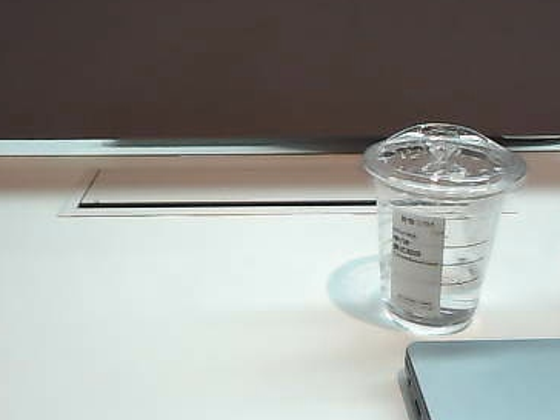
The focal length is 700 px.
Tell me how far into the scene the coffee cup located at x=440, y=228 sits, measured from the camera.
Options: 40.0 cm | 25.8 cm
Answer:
40.0 cm
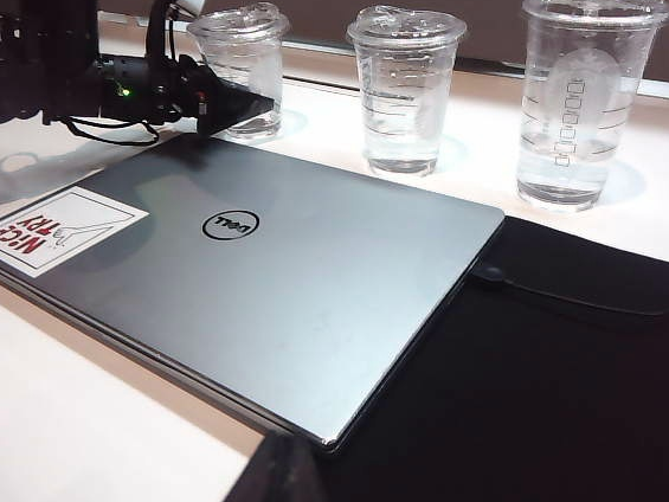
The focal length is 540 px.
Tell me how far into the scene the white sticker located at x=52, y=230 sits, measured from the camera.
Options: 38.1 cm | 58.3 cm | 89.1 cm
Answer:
38.1 cm
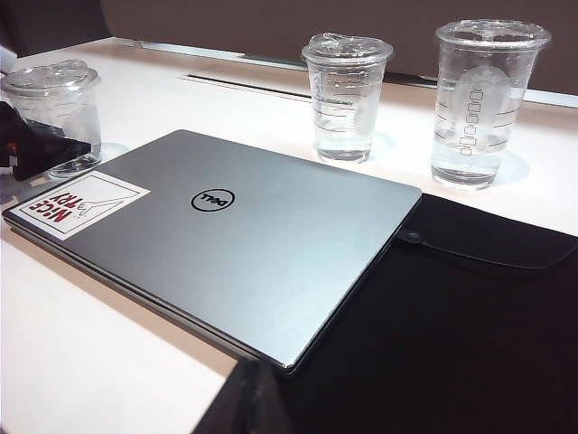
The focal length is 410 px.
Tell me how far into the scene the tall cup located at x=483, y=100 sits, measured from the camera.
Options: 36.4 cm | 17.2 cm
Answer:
36.4 cm
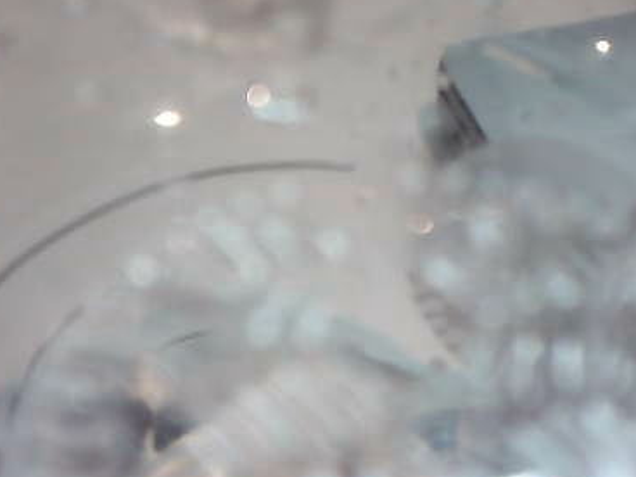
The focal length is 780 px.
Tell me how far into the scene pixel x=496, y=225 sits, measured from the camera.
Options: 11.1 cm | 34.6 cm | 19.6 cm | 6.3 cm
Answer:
19.6 cm
